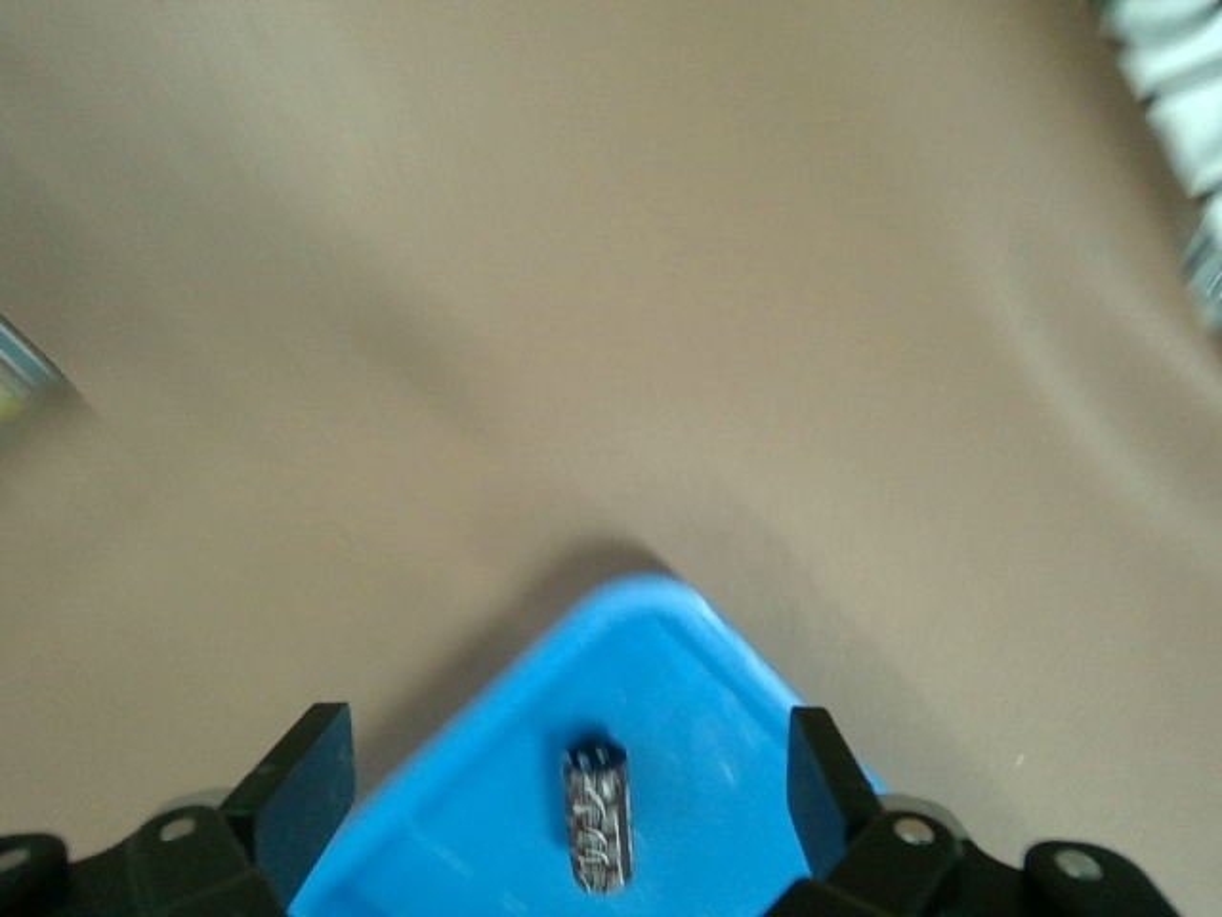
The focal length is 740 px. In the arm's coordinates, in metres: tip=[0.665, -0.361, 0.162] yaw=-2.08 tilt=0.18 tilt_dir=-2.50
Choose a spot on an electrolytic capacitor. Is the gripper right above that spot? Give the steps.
Electrolytic capacitor: pixel (596, 765)
Going straight down, the gripper lands at: (532, 551)
Offset right in the picture ≈ 0.023 m
Offset up in the picture ≈ -0.090 m
Picture right, in the arm's axes = (cos(yaw), sin(yaw)) = (cos(-2.08), sin(-2.08)) = (-0.487, -0.873)
Picture up, in the arm's axes = (-sin(yaw), cos(yaw)) = (0.873, -0.487)
Move = offset right × picture right + offset up × picture up = 0.023 × (-0.487, -0.873) + (-0.090) × (0.873, -0.487) = (-0.090, 0.024) m
Goal = tip + move = (0.665, -0.361) + (-0.090, 0.024) = (0.575, -0.337) m
Distance to move = √((-0.090)² + 0.024²) = 0.093 m
Lined up (within 0.02 m)? 0.093 ≥ 0.02, so no
